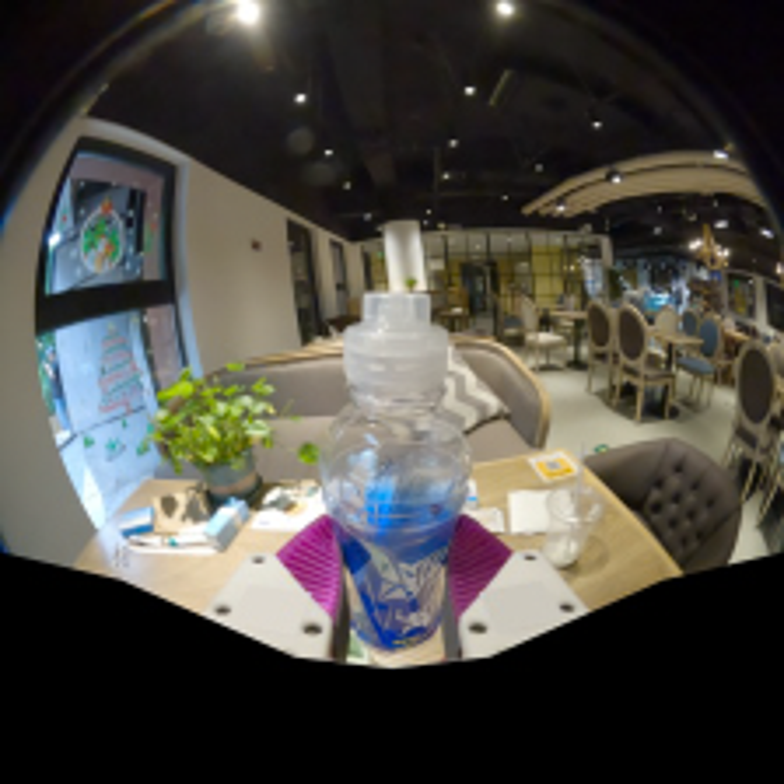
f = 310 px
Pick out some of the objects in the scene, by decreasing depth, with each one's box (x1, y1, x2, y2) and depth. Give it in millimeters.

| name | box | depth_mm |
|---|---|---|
| wooden dining chair | [522, 298, 567, 371] | 3540 |
| wooden dining chair | [588, 301, 620, 399] | 2427 |
| wooden dining chair | [612, 304, 676, 424] | 1890 |
| grey sofa | [220, 336, 550, 480] | 1596 |
| zigzag patterned pillow | [441, 346, 511, 434] | 1278 |
| yellow card | [528, 452, 578, 483] | 592 |
| green potted plant | [147, 368, 318, 504] | 501 |
| white napkin | [508, 490, 550, 536] | 485 |
| white napkin | [462, 508, 504, 532] | 476 |
| blue tissue pack | [203, 500, 248, 550] | 460 |
| clear plastic cup | [542, 483, 602, 567] | 334 |

